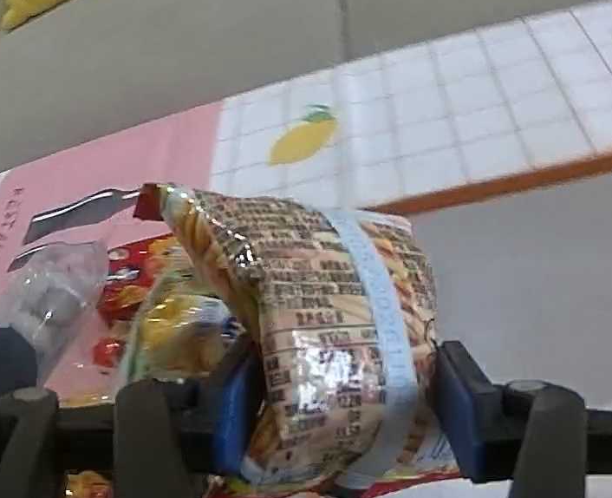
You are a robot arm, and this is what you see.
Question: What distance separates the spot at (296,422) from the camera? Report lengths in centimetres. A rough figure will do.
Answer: 11 centimetres.

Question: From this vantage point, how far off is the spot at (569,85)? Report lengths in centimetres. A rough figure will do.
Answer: 50 centimetres.

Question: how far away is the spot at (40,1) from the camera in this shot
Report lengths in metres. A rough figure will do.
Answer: 1.02 metres.

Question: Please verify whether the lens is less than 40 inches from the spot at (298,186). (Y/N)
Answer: Y.

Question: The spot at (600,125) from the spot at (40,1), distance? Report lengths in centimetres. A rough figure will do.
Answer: 96 centimetres.

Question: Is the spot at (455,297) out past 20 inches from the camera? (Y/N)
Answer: N.

